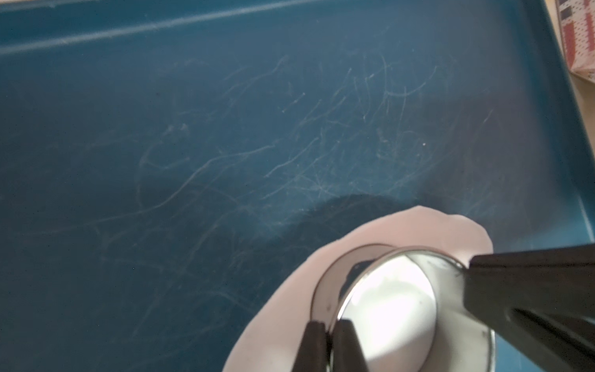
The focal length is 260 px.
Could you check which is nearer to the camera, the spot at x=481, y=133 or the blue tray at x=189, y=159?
The blue tray at x=189, y=159

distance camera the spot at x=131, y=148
Around 10.8 centimetres

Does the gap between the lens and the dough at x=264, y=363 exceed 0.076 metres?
Yep

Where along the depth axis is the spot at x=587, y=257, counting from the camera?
Around 6.5 centimetres

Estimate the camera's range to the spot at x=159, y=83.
Around 11.1 centimetres

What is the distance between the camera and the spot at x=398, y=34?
Around 13.4 centimetres

